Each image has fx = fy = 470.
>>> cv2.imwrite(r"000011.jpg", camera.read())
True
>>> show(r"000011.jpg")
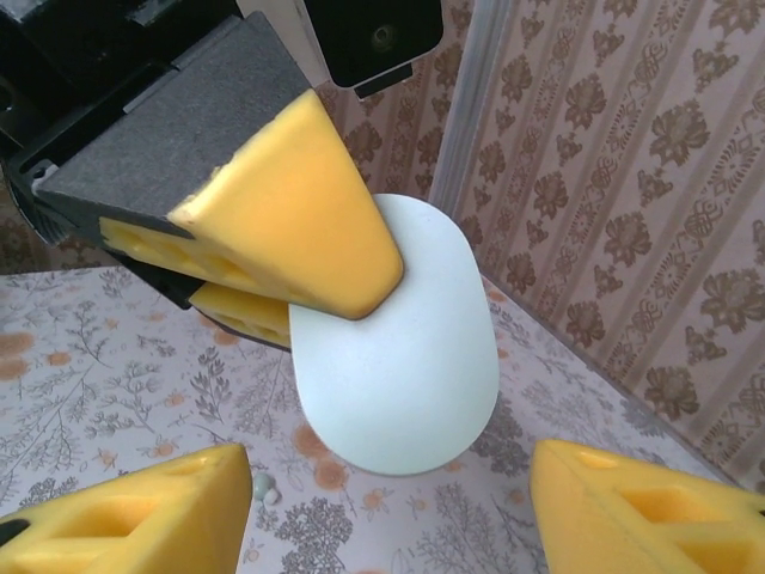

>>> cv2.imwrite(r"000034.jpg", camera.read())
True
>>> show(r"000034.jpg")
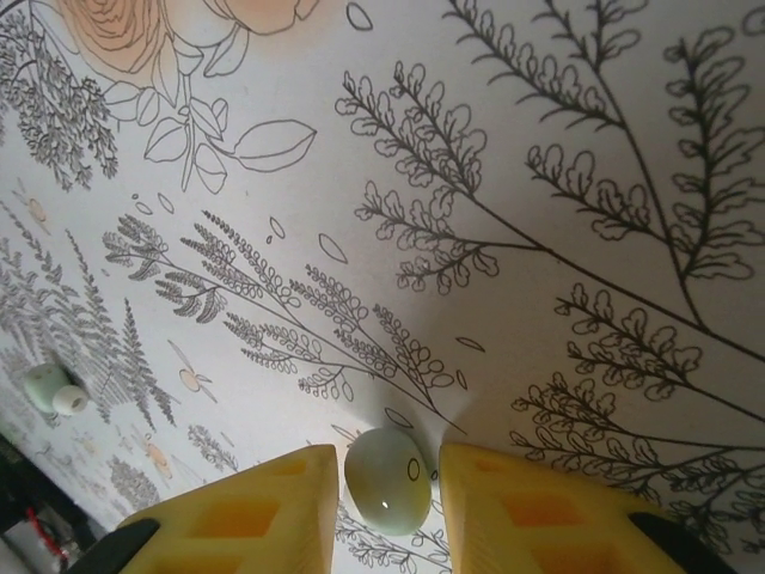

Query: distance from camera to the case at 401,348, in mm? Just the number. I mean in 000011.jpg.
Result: 87
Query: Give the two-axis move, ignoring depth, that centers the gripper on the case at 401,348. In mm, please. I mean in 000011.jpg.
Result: right: 2, then up: 24
